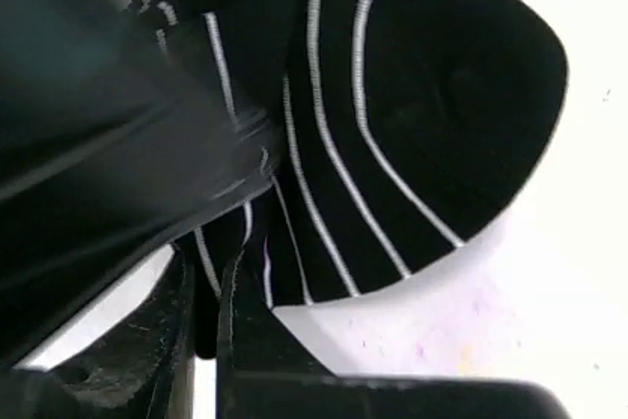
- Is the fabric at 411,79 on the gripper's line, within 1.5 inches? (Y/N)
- N.
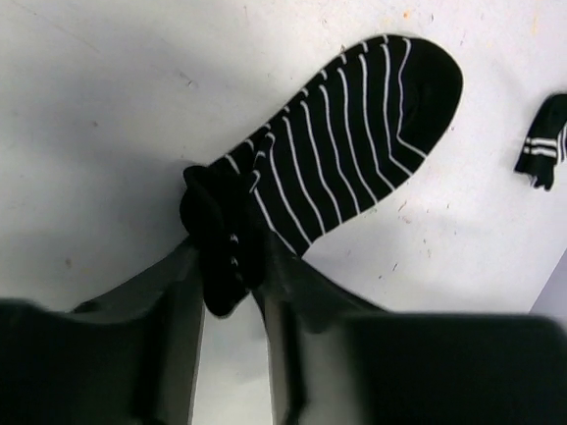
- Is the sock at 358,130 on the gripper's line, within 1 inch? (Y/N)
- N.
